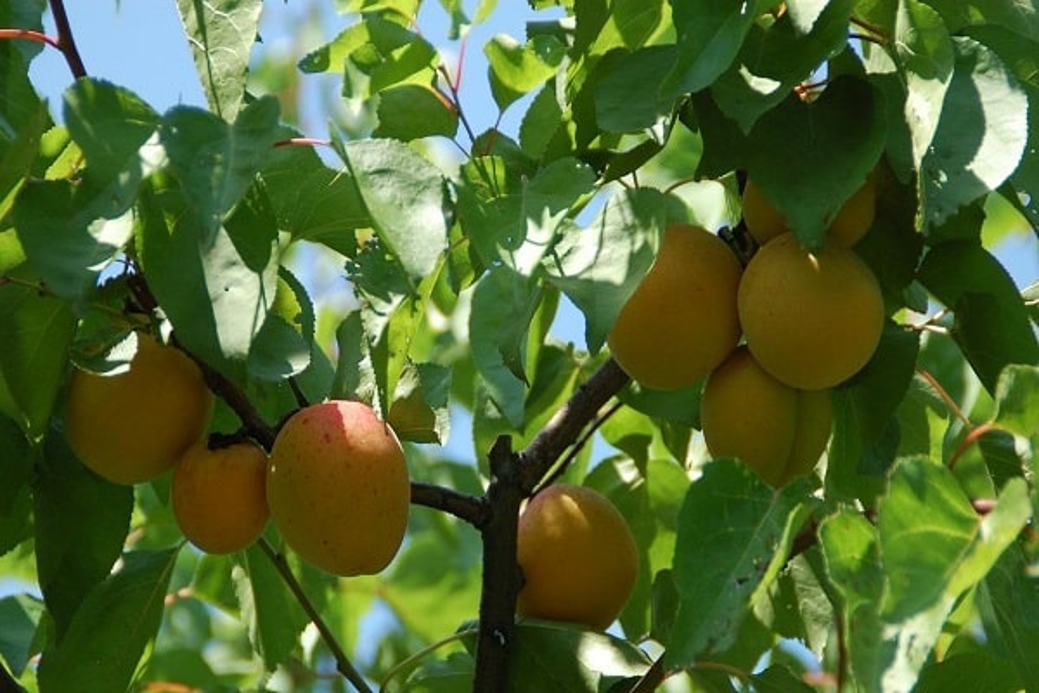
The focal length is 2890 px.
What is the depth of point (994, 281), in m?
0.869
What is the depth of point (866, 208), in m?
0.846
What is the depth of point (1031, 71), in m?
0.869
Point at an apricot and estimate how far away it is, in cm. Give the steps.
Position in the image: (340, 487)
Edges: (321, 404), (357, 574)
Size in pixels = sqrt((357 - 321)**2 + (574 - 404)**2) = 174 px
Actual size ~ 5.1 cm
Distance = focal length * actual size / size in pixels = 2890 * 5.1 / 174 = 84.7 cm
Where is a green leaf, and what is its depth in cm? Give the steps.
Position in the image: (728, 553)
Edges: (683, 664), (757, 479)
Size in pixels = sqrt((757 - 683)**2 + (664 - 479)**2) = 199 px
Actual size ~ 5.3 cm
Distance = focal length * actual size / size in pixels = 2890 * 5.3 / 199 = 77.0 cm
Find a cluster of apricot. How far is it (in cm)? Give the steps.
Position in the image: (239, 480)
Edges: (70, 401), (406, 522)
Size in pixels = sqrt((406 - 70)**2 + (522 - 401)**2) = 357 px
Actual size ~ 10.7 cm
Distance = focal length * actual size / size in pixels = 2890 * 10.7 / 357 = 86.6 cm
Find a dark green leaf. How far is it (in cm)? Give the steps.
Position in the image: (71, 532)
Edges: (63, 641), (66, 444)
Size in pixels = sqrt((66 - 63)**2 + (641 - 444)**2) = 197 px
Actual size ~ 6.3 cm
Distance = focal length * actual size / size in pixels = 2890 * 6.3 / 197 = 92.4 cm
